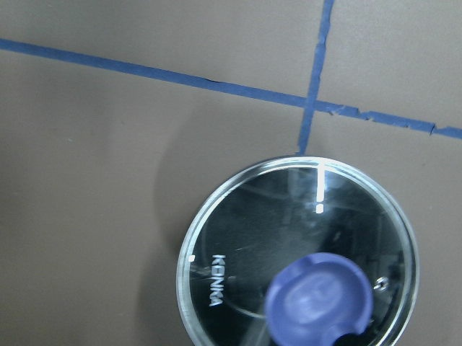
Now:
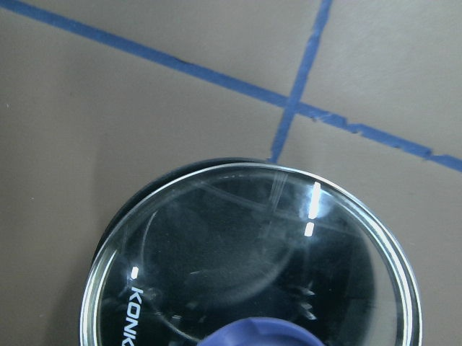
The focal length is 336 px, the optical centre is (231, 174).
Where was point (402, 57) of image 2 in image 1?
[398, 49]
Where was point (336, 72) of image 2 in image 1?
[343, 70]
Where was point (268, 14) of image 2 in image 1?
[279, 30]
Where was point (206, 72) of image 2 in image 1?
[234, 87]
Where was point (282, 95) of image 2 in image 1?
[301, 97]
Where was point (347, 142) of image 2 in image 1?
[362, 128]
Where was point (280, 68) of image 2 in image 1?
[296, 74]
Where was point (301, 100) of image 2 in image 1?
[317, 99]
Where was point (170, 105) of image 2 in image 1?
[207, 119]
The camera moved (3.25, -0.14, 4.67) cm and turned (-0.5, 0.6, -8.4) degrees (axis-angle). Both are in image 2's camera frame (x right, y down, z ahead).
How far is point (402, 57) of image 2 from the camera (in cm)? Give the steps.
In image 1: (398, 49)
Lens distortion: small
Without the rotation = (398, 49) rotated by (0.5, -0.6, 8.4) degrees = (411, 72)
Shift in y = 72 - 57 = 15 px
Pixels from centre = 72 - 174 = -102 px
Depth = (focal length * move down - pixels from centre * move ahead) / shift = (336 * (-0.14) - (-102) * 4.67) / 15 = (-47.04 - (-476.34)) / 15 = 429.3 / 15 = 28.6 cm
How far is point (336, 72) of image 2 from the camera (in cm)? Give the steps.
In image 1: (343, 70)
Lens distortion: small
Without the rotation = (343, 70) rotated by (0.5, -0.6, 8.4) degrees = (354, 84)
Shift in x = 354 - 336 = 18 px
Pixels from centre = 354 - 231 = 123 px
Depth = (focal length * move right - pixels from centre * move ahead) / shift = (336 * 3.25 - 123 * 4.67) / 18 = (1092 - 574.41) / 18 = 517.59 / 18 = 28.8 cm
